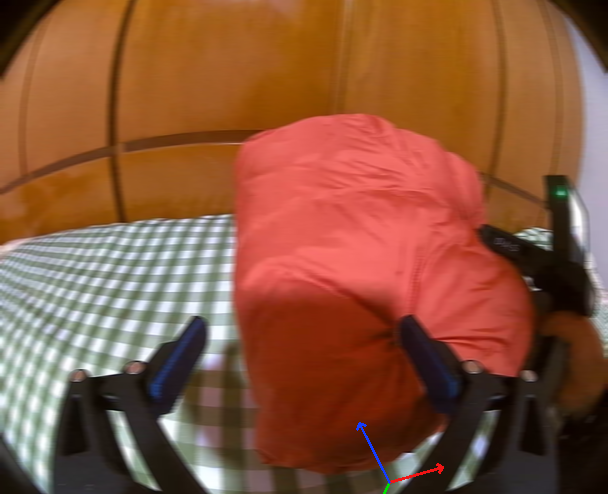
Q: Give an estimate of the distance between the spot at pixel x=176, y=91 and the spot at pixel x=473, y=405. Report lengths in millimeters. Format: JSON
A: {"estimate_mm": 427}
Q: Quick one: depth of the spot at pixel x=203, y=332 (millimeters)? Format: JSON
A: {"estimate_mm": 97}
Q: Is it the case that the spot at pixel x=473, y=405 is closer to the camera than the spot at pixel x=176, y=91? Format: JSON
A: {"estimate": true}
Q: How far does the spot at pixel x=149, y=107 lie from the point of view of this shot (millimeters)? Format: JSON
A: {"estimate_mm": 253}
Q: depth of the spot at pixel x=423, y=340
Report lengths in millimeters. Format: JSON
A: {"estimate_mm": 79}
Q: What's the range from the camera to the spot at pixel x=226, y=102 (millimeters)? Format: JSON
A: {"estimate_mm": 276}
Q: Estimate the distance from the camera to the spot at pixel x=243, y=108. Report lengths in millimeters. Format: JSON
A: {"estimate_mm": 287}
